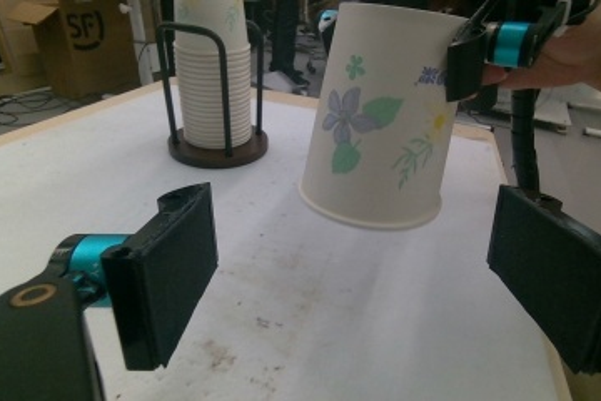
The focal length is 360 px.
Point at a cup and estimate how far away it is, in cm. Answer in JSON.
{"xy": [381, 137], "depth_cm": 13.5}
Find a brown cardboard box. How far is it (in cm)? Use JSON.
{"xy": [80, 27], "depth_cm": 207.0}
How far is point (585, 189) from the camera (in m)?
1.81
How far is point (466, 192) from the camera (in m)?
0.37
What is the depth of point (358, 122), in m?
0.14
